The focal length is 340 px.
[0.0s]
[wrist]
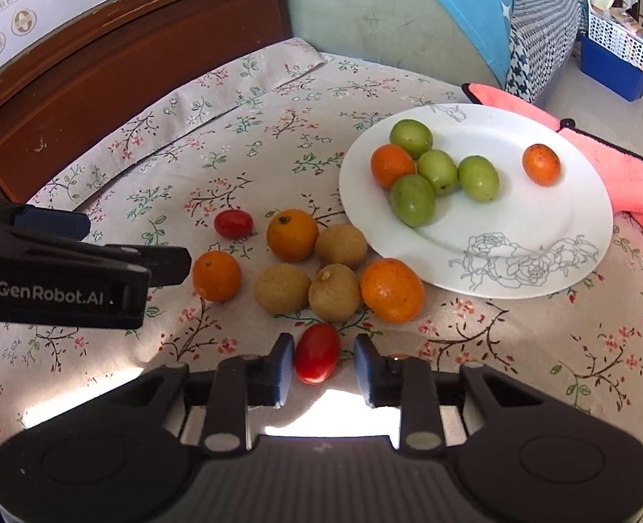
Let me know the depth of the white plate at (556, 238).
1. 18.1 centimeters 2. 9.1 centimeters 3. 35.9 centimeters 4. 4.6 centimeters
1
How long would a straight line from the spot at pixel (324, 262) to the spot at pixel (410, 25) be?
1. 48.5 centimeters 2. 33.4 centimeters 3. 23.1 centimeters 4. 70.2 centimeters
2
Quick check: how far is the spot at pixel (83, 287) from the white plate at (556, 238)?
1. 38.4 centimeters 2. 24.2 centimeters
2
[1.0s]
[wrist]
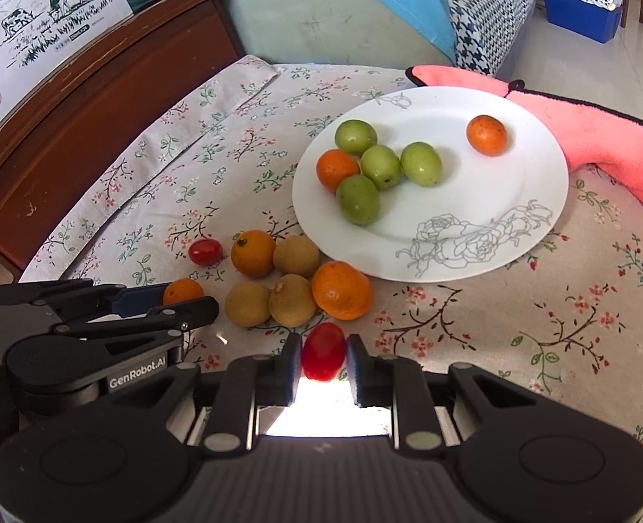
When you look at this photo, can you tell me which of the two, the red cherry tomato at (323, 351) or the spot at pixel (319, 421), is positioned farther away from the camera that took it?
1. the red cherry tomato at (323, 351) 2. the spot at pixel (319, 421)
2
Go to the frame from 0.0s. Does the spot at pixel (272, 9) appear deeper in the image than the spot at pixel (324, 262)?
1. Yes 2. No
1
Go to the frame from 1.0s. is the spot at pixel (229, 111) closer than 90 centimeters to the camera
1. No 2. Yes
2
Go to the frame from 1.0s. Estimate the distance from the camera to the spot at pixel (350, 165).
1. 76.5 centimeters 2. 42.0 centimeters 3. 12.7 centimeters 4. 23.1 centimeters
4
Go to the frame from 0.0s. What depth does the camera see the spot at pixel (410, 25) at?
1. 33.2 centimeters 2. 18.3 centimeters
1
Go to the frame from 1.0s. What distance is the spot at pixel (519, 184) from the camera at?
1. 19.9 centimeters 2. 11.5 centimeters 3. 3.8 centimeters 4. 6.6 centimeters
1
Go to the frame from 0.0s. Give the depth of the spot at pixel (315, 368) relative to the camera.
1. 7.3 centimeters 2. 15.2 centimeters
2
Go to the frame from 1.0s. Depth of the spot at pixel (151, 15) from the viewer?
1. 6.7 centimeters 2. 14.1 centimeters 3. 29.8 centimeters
3
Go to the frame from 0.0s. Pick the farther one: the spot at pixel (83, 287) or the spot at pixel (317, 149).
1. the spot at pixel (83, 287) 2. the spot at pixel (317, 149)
2
